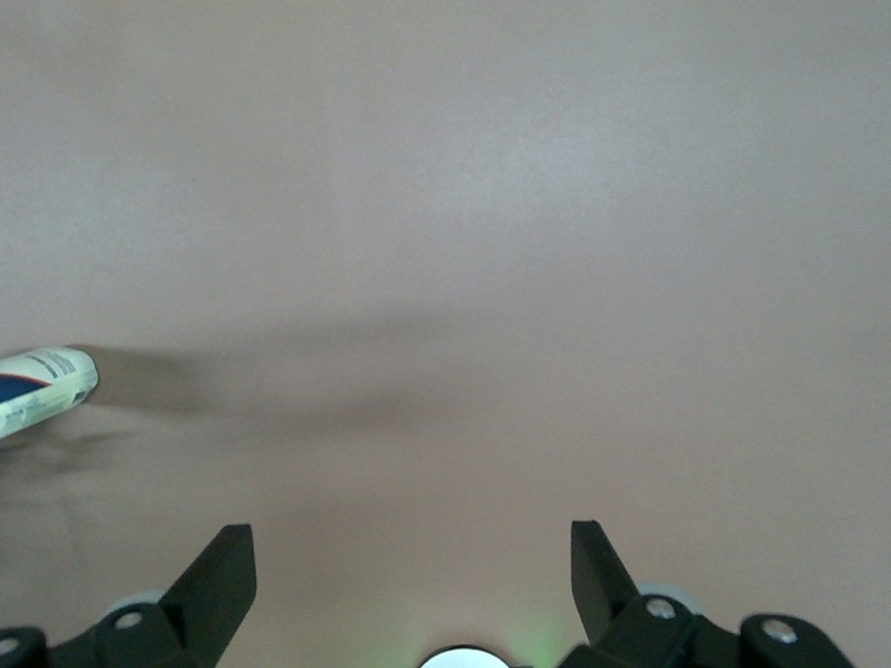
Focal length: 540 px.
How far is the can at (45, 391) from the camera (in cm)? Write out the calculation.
Real size ≈ 7.3 cm
Endpoints: (34, 351), (51, 414)
Size in the image = √((51 - 34)² + (414 - 351)²) = 65 px
Distance from the camera = focal length × real size / size in the image = 540 × 7.3 / 65 = 60.6 cm
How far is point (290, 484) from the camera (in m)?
0.669
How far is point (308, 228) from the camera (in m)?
0.609
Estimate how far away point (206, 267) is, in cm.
61.8
